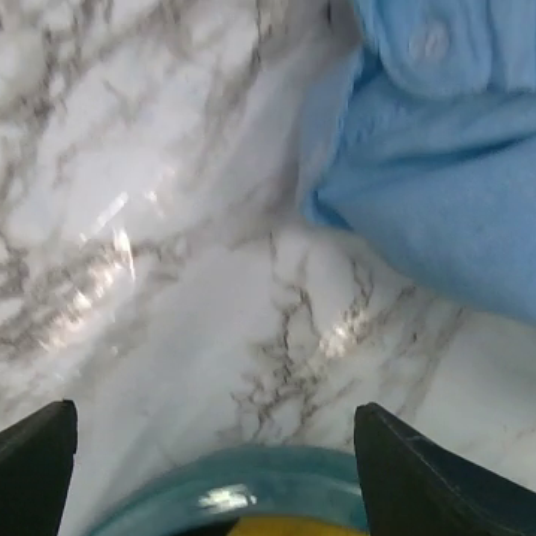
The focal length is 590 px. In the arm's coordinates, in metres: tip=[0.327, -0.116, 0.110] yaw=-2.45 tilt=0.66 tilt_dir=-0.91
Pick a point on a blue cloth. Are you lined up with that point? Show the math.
Blue cloth: pixel (511, 136)
Going straight down, the gripper lands at: (217, 336)
Gap right in the picture ≈ 0.097 m
Gap up in the picture ≈ 0.074 m
Picture right, in the arm's axes = (cos(yaw), sin(yaw)) = (cos(-2.45), sin(-2.45)) = (-0.770, -0.638)
Picture up, in the arm's axes = (-sin(yaw), cos(yaw)) = (0.638, -0.770)
Move = gap right × picture right + gap up × picture up = 0.097 × (-0.770, -0.638) + 0.074 × (0.638, -0.770) = (-0.027, -0.119) m
New position = tip + move = (0.327, -0.116) + (-0.027, -0.119) = (0.300, -0.235) m
Distance to move = √((-0.027)² + (-0.119)²) = 0.122 m
Lined up (within 0.02 m)? 0.122 ≥ 0.02, so no
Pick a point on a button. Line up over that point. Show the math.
Button: pixel (429, 44)
Going straight down, the gripper lands at: (217, 336)
Gap right in the picture ≈ 0.064 m
Gap up in the picture ≈ 0.099 m
Picture right, in the arm's axes = (cos(yaw), sin(yaw)) = (cos(-2.45), sin(-2.45)) = (-0.770, -0.638)
Picture up, in the arm's axes = (-sin(yaw), cos(yaw)) = (0.638, -0.770)
Move = gap right × picture right + gap up × picture up = 0.064 × (-0.770, -0.638) + 0.099 × (0.638, -0.770) = (0.014, -0.117) m
New position = tip + move = (0.327, -0.116) + (0.014, -0.117) = (0.341, -0.233) m
Distance to move = √(0.014² + (-0.117)²) = 0.118 m
Lined up to begin with (within 0.02 m)? 0.118 ≥ 0.02, so no
